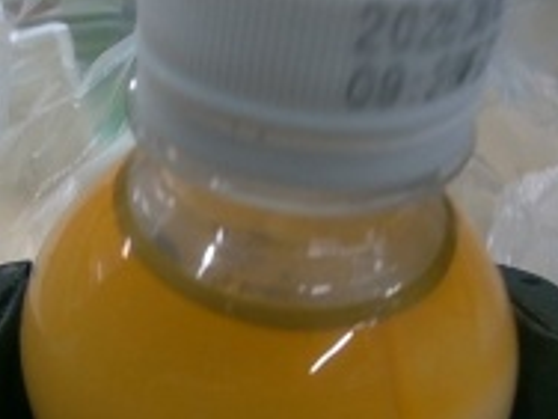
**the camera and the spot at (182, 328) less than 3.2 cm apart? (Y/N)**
N.

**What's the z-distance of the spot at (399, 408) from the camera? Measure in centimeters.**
6.2

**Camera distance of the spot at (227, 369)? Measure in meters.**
0.060

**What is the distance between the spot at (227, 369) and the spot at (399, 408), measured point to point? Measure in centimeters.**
1.7

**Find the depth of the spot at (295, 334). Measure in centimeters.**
6.1

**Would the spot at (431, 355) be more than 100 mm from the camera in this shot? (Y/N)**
N.

